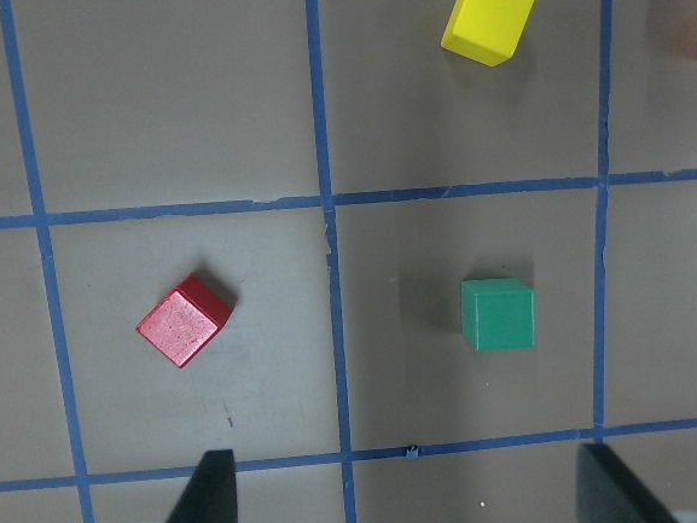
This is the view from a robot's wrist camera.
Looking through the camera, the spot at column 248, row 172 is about 47.3 cm away.
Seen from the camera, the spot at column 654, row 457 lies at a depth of 53.8 cm.
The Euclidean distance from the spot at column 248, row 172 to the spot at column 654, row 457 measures 46.9 cm.
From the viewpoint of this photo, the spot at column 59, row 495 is 51.7 cm away.
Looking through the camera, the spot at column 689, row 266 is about 50.5 cm away.
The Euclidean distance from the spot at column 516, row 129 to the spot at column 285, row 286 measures 24.1 cm.
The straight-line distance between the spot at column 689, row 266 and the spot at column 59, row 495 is 61.2 cm.
